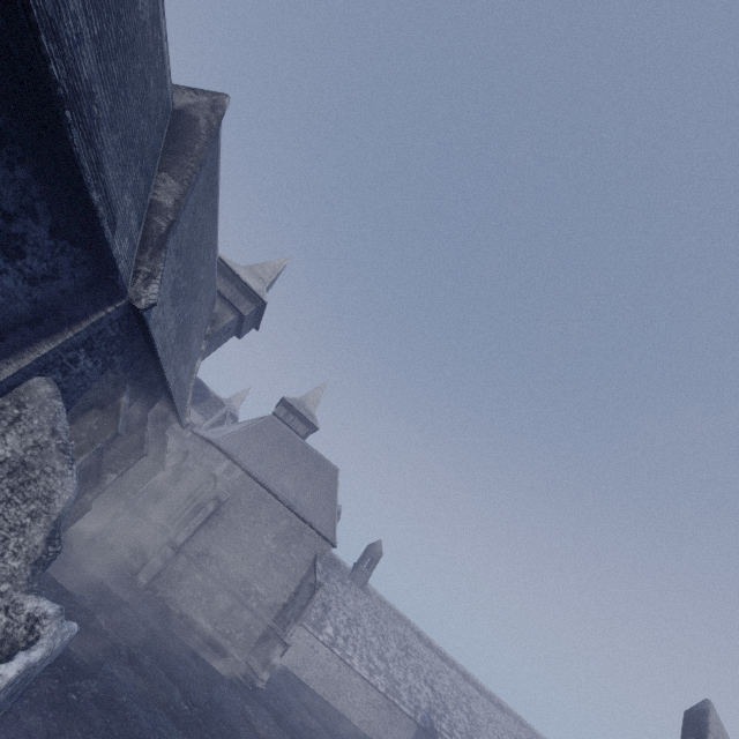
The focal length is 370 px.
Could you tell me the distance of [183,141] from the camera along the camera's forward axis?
1045 centimetres

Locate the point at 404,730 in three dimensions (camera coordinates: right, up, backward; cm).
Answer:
(291, -2986, -3058)

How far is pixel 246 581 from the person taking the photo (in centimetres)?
2083

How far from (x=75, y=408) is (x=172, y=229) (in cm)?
559

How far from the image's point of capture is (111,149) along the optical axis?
254 inches

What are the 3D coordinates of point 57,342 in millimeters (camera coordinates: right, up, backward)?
(-6446, 560, -7625)

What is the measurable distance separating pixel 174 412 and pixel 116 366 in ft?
25.2

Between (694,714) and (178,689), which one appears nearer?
(178,689)

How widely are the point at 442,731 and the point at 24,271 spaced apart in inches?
1717

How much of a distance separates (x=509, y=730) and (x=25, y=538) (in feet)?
166

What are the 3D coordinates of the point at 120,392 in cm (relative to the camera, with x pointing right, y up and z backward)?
(-765, -69, -1136)

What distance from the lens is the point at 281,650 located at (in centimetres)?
1906

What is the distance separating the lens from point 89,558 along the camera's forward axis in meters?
17.6

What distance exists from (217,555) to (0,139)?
70.7 feet

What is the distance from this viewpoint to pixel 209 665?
17.1 metres

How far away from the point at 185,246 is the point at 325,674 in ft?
111

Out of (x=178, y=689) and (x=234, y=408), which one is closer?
(x=178, y=689)

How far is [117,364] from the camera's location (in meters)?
10.2

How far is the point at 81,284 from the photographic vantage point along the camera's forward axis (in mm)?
7883

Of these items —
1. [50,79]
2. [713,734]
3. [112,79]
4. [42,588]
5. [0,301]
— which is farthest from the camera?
[713,734]

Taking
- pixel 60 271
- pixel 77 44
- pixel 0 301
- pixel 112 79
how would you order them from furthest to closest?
pixel 60 271 > pixel 0 301 > pixel 112 79 > pixel 77 44

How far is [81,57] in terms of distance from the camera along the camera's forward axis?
16.4 ft
